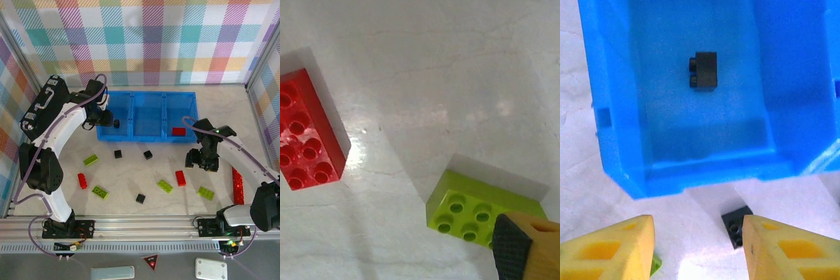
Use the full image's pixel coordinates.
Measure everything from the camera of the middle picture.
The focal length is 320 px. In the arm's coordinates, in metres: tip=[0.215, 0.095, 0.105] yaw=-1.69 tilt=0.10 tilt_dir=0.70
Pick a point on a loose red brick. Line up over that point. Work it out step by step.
Loose red brick: at (294, 129)
Where the gripper would land: (397, 107)
Gap right in the picture ≈ -0.054 m
Gap up in the picture ≈ -0.005 m
Picture right, in the arm's axes = (cos(yaw), sin(yaw)) = (cos(-1.69), sin(-1.69)) = (-0.119, -0.993)
Picture up, in the arm's axes = (-sin(yaw), cos(yaw)) = (0.993, -0.119)
Move = gap right · picture right + gap up · picture up = -0.054 · (-0.119, -0.993) + (-0.005) · (0.993, -0.119) = (0.001, 0.054) m
Target = tip + move = (0.215, 0.095) + (0.001, 0.054) = (0.216, 0.149) m
Distance to move = √(0.001² + 0.054²) = 0.054 m
Lined up before the move (within 0.02 m)? 0.054 ≥ 0.02, so no
